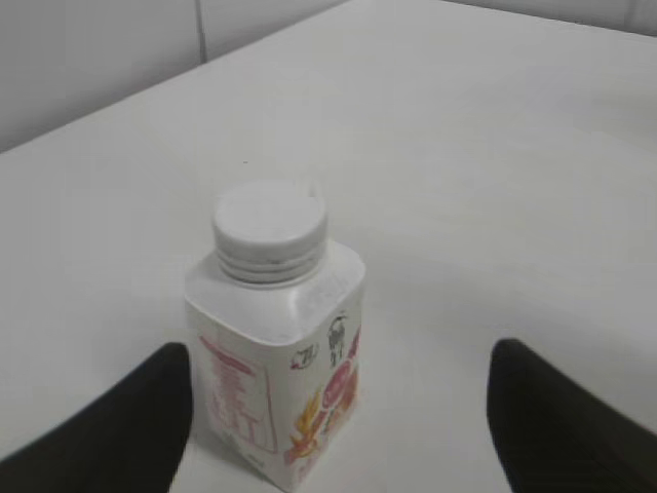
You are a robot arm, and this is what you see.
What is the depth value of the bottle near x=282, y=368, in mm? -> 174 mm.
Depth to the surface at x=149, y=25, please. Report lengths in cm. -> I'd say 52.2 cm.
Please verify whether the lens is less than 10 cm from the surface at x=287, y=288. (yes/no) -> no
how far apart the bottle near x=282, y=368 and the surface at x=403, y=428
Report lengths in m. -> Close to 0.085 m.
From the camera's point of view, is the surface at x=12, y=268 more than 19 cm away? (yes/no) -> yes
